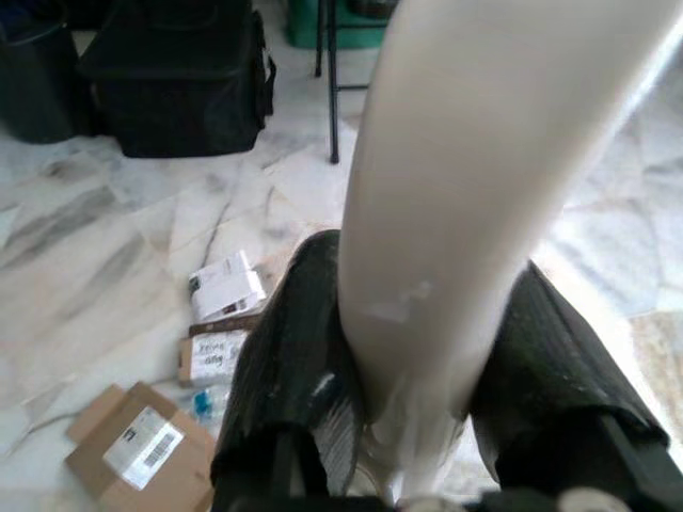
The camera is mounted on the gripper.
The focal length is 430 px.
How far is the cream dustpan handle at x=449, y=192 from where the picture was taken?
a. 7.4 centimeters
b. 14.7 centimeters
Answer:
a
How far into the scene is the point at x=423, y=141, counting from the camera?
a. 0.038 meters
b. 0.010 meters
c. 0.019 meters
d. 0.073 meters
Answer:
d
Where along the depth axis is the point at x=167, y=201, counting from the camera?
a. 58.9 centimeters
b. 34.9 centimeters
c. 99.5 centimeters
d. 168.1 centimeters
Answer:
c
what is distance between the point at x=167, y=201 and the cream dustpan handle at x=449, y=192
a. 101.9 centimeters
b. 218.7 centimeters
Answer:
a
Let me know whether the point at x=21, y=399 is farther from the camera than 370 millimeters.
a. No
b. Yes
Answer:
b
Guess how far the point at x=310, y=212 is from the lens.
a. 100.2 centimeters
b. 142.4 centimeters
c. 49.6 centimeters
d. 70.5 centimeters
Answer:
a
